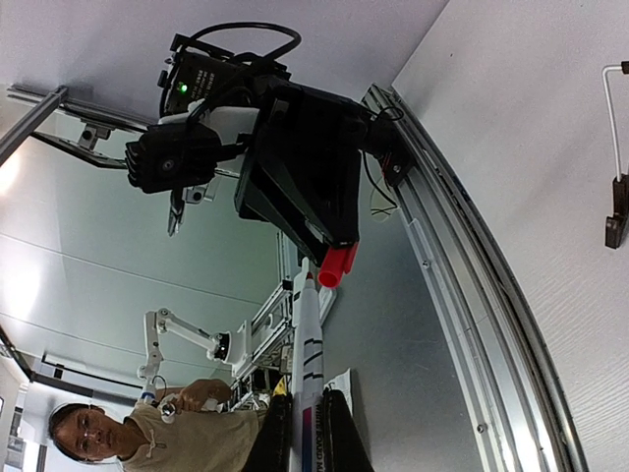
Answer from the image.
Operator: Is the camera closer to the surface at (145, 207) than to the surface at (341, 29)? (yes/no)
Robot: No.
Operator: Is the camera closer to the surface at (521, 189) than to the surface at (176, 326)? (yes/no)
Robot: Yes.
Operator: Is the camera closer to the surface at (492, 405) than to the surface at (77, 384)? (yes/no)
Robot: Yes.
